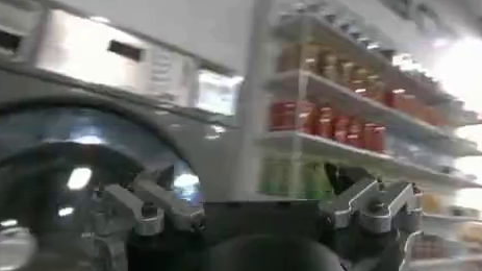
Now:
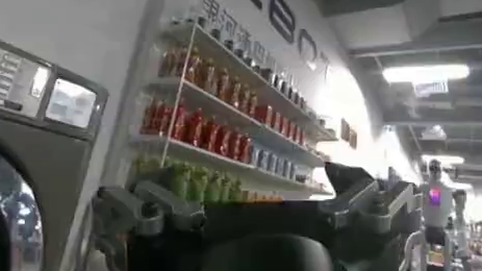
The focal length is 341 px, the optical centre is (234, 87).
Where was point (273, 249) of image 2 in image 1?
on the gripper
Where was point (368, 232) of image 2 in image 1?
on the gripper
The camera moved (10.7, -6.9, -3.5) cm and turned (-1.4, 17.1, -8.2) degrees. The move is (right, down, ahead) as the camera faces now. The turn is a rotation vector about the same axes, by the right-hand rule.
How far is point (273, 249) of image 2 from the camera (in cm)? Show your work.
Match in image 1: it moves with the camera, so can't triangulate
Depth: about 11.4 cm
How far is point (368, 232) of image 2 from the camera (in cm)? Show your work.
Match in image 1: it moves with the camera, so can't triangulate
Depth: about 13.3 cm
